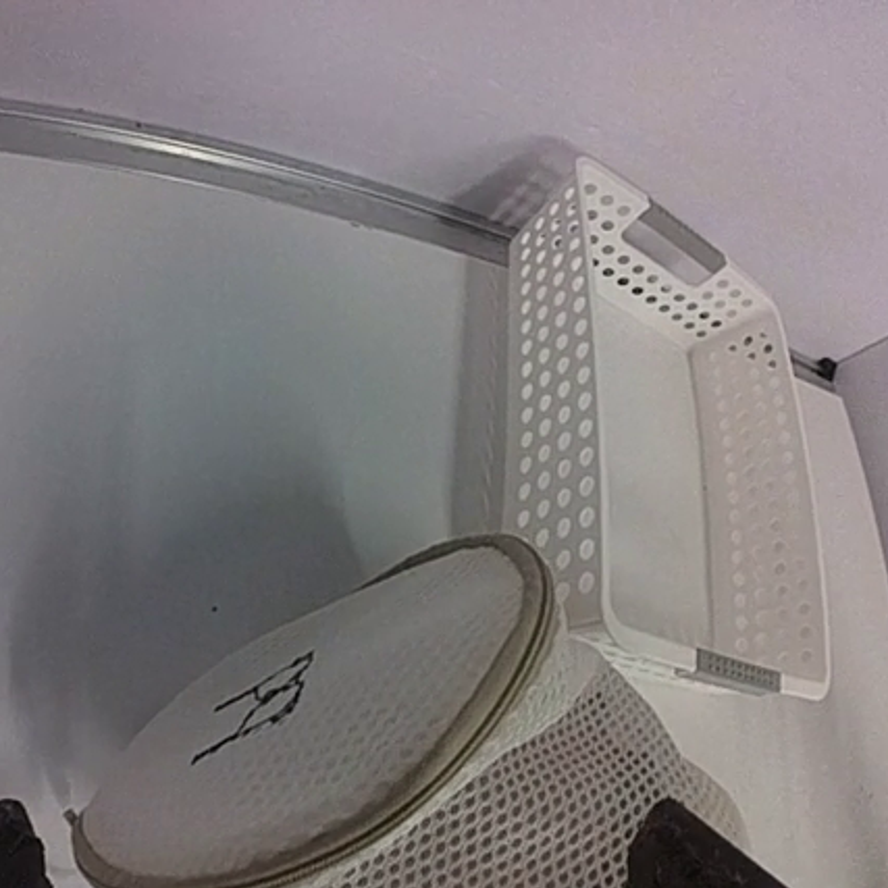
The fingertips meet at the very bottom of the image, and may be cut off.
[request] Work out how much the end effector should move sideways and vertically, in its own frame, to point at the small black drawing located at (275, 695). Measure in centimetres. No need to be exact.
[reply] Left: 2 centimeters / down: 5 centimeters
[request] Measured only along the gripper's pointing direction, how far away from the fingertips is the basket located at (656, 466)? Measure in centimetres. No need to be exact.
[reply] Around 34 centimeters
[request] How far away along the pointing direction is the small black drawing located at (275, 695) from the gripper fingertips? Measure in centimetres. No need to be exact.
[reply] Around 10 centimeters
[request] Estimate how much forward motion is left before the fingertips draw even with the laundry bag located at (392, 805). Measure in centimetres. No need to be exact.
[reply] Around 3 centimeters
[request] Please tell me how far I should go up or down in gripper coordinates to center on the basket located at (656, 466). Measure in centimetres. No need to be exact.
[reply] Down: 9 centimeters
